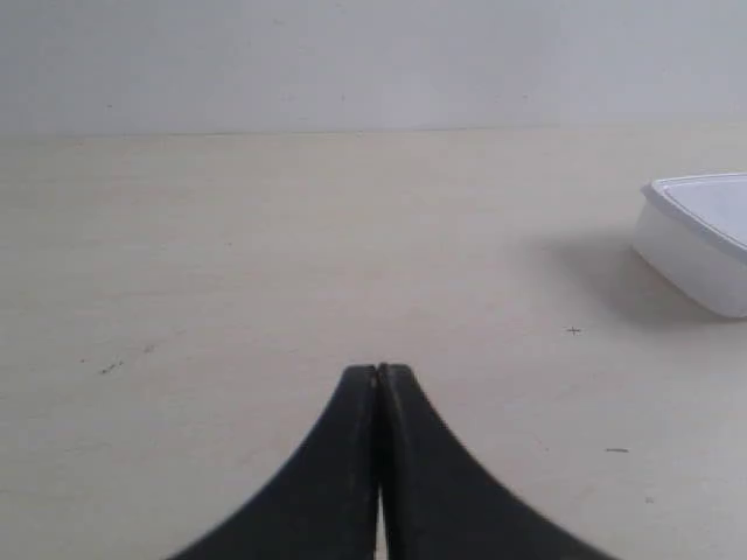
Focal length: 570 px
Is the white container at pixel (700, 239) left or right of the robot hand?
Pretty sure it's right.
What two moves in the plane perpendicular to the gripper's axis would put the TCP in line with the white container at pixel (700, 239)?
Shift 10.1 in right and 3.0 in down.
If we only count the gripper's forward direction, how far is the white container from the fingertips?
13.0 in or so.
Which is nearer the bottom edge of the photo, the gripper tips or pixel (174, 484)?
Pixel (174, 484) is closer to the bottom edge than the gripper tips.
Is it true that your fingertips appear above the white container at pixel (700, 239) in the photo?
No.
